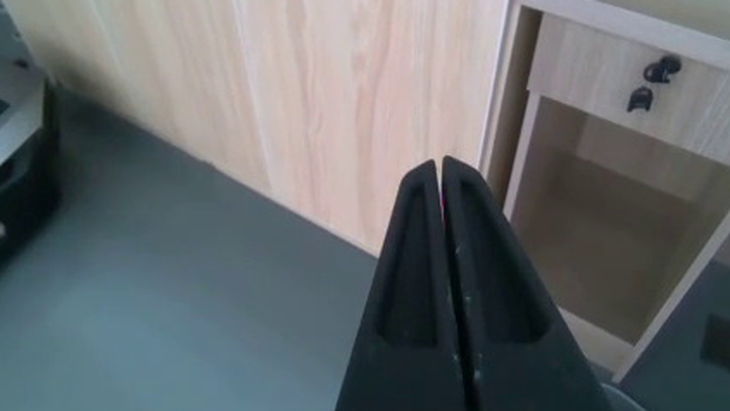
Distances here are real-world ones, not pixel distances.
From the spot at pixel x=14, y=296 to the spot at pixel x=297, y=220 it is 58.8 cm.
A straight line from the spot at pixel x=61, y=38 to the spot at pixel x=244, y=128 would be 52.7 cm long.
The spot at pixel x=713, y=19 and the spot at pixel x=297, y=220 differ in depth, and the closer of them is the spot at pixel x=713, y=19.
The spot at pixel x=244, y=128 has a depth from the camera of 111.6 cm.
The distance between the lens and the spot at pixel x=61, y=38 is 128.9 cm.
